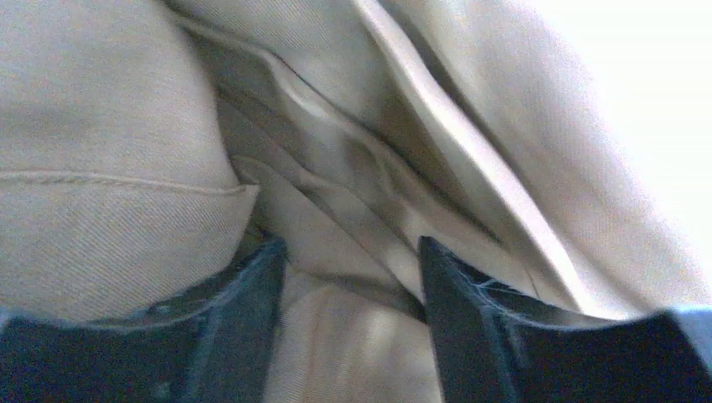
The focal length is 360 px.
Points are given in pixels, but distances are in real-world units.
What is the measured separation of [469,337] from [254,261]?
6.5 centimetres

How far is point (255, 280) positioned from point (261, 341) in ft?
0.07

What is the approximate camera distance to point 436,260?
0.12m

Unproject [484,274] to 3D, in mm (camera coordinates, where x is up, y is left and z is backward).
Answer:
(-20, -37, -101)

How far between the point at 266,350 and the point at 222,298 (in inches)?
1.81

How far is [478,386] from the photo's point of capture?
82 mm

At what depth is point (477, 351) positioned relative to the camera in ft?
0.27

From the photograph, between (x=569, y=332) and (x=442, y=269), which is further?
(x=442, y=269)

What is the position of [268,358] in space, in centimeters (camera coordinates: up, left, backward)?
(-5.3, 2.9, -12.4)

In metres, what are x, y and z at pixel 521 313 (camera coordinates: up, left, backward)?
(-0.022, -0.034, -0.072)

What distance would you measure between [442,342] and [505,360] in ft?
0.17

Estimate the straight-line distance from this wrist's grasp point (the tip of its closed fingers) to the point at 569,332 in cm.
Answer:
10.7

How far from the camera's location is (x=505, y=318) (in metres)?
0.07

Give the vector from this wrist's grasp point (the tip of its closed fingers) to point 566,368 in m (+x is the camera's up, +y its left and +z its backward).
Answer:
(-0.007, -0.032, 0.097)

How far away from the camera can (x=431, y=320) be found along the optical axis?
0.13 metres

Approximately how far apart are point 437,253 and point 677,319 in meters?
0.09

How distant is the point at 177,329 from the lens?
0.201 ft

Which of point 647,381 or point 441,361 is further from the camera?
point 441,361

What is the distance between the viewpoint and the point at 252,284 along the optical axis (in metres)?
0.10

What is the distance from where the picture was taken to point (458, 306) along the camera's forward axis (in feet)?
0.32

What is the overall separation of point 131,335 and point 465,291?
0.07 m

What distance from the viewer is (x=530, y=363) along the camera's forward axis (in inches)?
2.28
